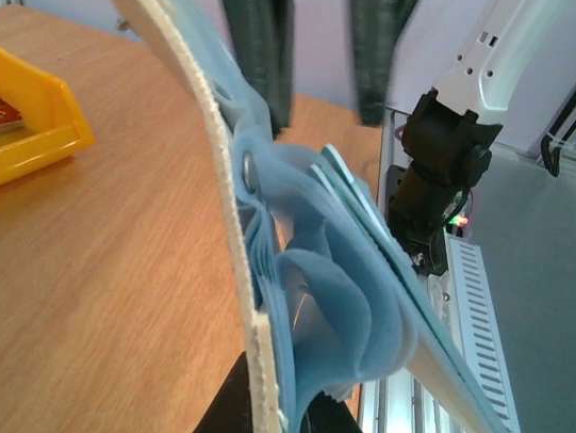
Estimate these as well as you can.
Question: Pixel (69, 118) or pixel (553, 278): which one is nearer the camera?
1. pixel (553, 278)
2. pixel (69, 118)
Answer: 2

Question: Depth to pixel (244, 363), please.
1. 15.5 cm
2. 8.2 cm
Answer: 2

Question: What depth does the camera see pixel (101, 257) at?
1. 172.8 cm
2. 79.2 cm
3. 36.3 cm
4. 16.6 cm
Answer: 3

Question: How far into the scene is pixel (142, 83), counting from the camera?
1. 10.4 cm
2. 18.9 cm
3. 34.4 cm
4. 62.5 cm
Answer: 4

Question: the depth at pixel (67, 165)?
1. 30.3 cm
2. 14.2 cm
3. 44.3 cm
4. 20.7 cm
Answer: 3

Question: how far is it pixel (53, 335) to pixel (142, 83)
1. 94.8 cm
2. 43.7 cm
Answer: 2

Question: please estimate depth for pixel (53, 335)
1. 29.9 cm
2. 55.5 cm
Answer: 1

